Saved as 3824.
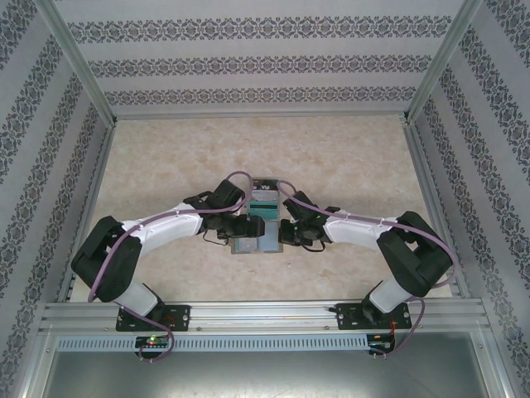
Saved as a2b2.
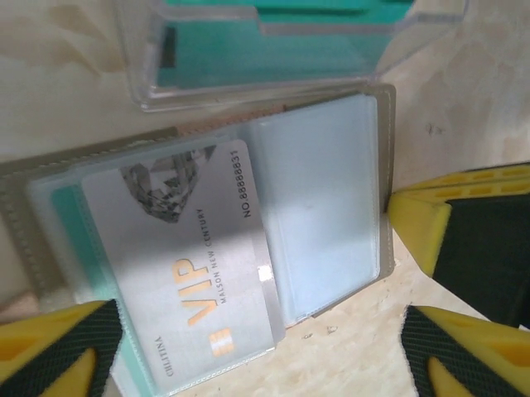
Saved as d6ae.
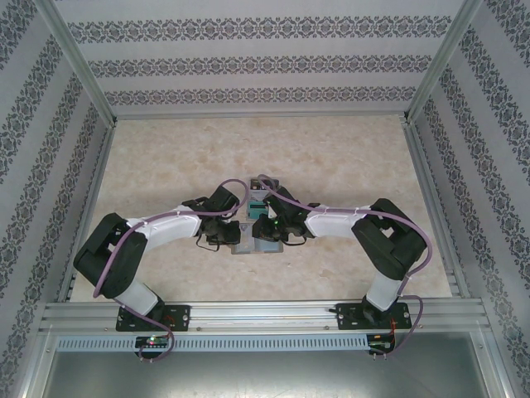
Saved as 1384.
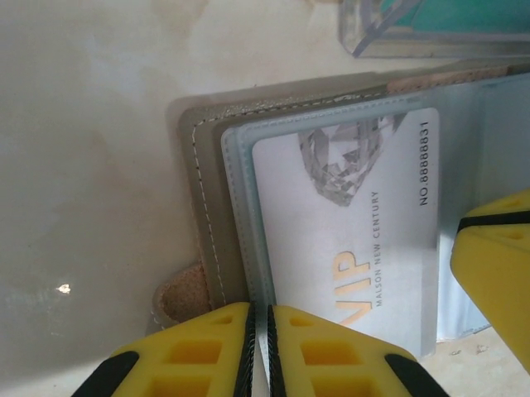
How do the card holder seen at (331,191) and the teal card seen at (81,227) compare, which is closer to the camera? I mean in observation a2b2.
the teal card
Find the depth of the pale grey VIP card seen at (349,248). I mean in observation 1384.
0.096 meters
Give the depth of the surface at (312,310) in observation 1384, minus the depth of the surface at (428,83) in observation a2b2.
-0.073 meters
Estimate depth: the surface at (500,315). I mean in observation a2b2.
0.126 meters
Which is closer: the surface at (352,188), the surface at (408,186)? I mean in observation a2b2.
the surface at (352,188)
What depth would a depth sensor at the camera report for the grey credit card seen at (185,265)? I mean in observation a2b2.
0.118 meters
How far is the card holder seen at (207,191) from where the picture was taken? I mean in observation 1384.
0.086 meters
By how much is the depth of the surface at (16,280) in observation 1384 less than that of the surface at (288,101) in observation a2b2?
0.056 meters
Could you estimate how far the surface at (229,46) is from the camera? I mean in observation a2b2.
0.094 meters
